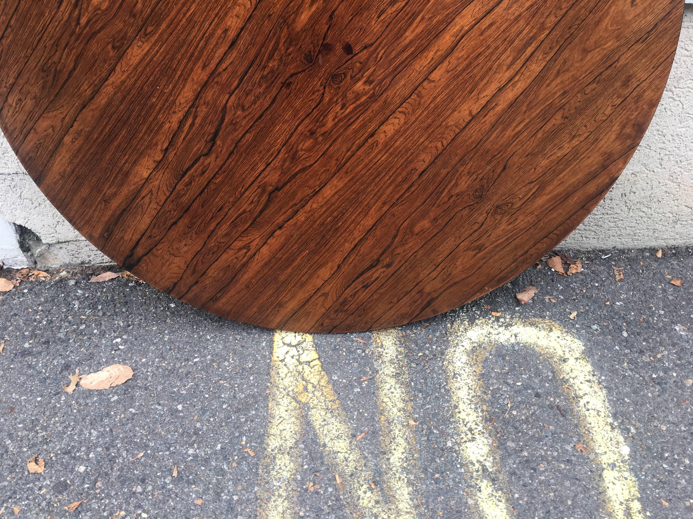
From where this photo was taken, how far away is the point at column 33, row 243? Reply in plain English.
Estimated at 122.4 centimetres.

Tell me the distance from the camera to the leaf fragment at column 107, row 377. Reply in plain English.
Depth: 107.2 centimetres.

How far is the leaf fragment at column 107, row 377 located from the point at column 3, row 71? Reply in plain English.
48.1 centimetres

Work out which of the point at column 3, row 71 and the point at column 29, row 294 is closer to the camera. Reply in plain English.
The point at column 3, row 71 is closer to the camera.

Need depth of the point at column 30, row 445 from the camera. Reply in plain English.
98.7 centimetres or so.

How far would I have to move to get from the point at column 33, row 243 to the point at column 30, row 445 in a straight line? Reply in plain English.
They're about 40.1 centimetres apart.

